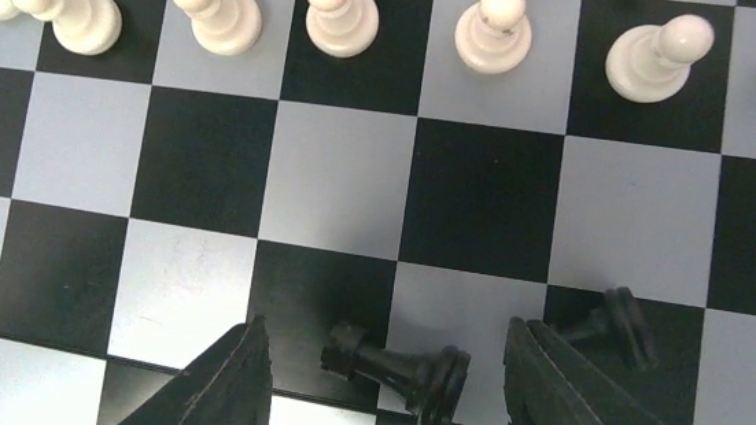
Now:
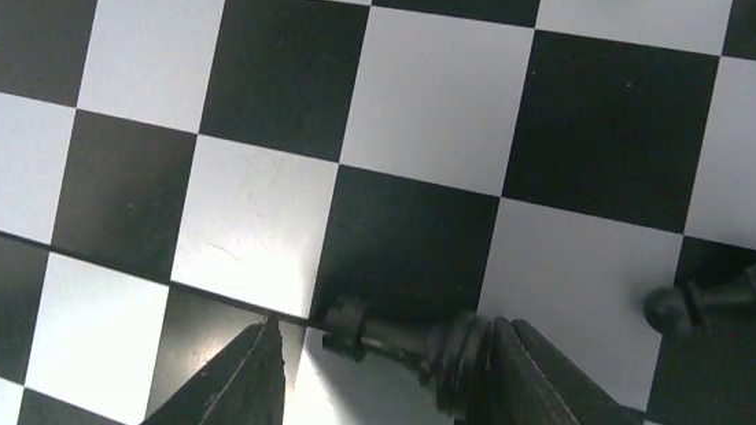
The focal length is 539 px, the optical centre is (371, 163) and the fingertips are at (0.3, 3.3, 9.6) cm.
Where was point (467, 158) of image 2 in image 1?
[367, 228]
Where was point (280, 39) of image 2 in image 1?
[201, 130]
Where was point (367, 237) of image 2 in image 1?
[285, 302]
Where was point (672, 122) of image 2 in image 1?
[532, 191]
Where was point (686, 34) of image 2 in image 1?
[537, 118]
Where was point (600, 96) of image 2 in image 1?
[473, 171]
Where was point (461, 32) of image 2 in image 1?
[357, 120]
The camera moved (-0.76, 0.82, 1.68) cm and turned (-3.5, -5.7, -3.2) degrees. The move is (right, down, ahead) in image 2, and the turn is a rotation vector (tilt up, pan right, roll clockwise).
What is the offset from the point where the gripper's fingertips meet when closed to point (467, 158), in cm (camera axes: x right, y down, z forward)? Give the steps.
Match in image 1: (367, 228)
Lens distortion: small
Without the rotation = (367, 228) rotated by (3.5, 5.7, 3.2) degrees = (418, 196)
Parallax in x = 418 − 467 = -49 px
Pixels from centre = 418 − 371 = 47 px
Depth = (focal length × move right − pixels from centre × move ahead) / parallax = (539 × (-0.76) − 47 × 1.68) / (-49) = (-409.64 − 78.96) / (-49) = -488.6 / (-49) = 10.0 cm
Right of the camera = (x − centre x) × depth / focal length = (467 − 371) × 10.0 / 539 = 1.8 cm
Down from the camera = (y − centre y) × depth / focal length = (158 − 163) × 10.0 / 539 = -0.1 cm
From the fingertips = (right, down, depth) − fingertips = (1.8, -0.1, 10.0) − (0.3, 3.3, 9.6) = (1.5, -3.4, 0.4) cm
Between the fingers? no
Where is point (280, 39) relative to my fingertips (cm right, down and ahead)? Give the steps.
Match in image 1: (201, 130)
Lens distortion: small
Without the rotation = (201, 130) rotated by (3.5, 5.7, 3.2) degrees = (260, 90)
Parallax in y = 90 − 39 = 51 px
Pixels from centre = 90 − 163 = -73 px
Depth = (focal length × move down − pixels from centre × move ahead) / parallax = (539 × 0.82 − (-73) × 1.68) / 51 = (441.98 − (-122.64)) / 51 = 564.62 / 51 = 11.1 cm
Right of the camera = (x − centre x) × depth / focal length = (280 − 371) × 11.1 / 539 = -1.9 cm
Down from the camera = (y − centre y) × depth / focal length = (39 − 163) × 11.1 / 539 = -2.6 cm
From the fingertips = (right, down, depth) − fingertips = (-1.9, -2.6, 11.1) − (0.3, 3.3, 9.6) = (-2.2, -5.9, 1.5) cm
Between the fingers? no
